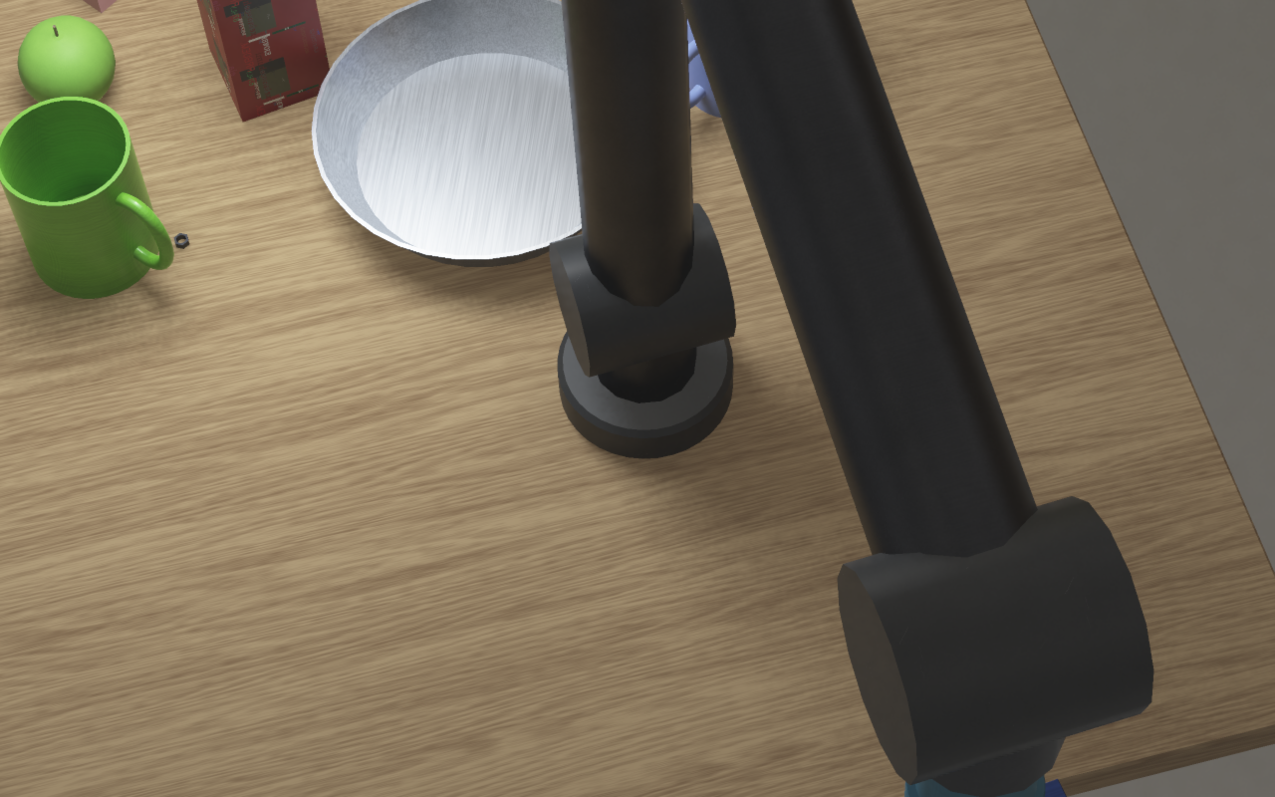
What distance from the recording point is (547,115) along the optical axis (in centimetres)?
190.6

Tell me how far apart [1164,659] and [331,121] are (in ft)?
2.277

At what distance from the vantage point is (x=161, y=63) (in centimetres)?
194.6

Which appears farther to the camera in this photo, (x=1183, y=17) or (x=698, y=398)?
(x=1183, y=17)

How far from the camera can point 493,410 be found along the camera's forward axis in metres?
1.781

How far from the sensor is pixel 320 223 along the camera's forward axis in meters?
1.866

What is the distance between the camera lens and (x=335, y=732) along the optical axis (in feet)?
5.445

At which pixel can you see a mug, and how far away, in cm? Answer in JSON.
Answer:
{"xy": [94, 225], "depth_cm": 176.9}

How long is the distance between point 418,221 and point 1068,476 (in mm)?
490

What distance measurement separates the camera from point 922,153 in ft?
6.179

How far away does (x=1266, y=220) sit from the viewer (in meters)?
2.974

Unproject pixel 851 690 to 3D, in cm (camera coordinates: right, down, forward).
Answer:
(13.6, 18.6, 166.5)

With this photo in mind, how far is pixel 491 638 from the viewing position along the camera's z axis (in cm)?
169.1

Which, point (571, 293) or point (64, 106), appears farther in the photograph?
point (64, 106)

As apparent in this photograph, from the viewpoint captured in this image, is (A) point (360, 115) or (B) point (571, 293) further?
(A) point (360, 115)

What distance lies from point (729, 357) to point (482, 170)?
0.825 ft

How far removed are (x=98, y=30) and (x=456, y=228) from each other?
0.304 meters

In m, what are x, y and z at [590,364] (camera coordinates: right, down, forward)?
(-0.030, -0.022, 1.655)
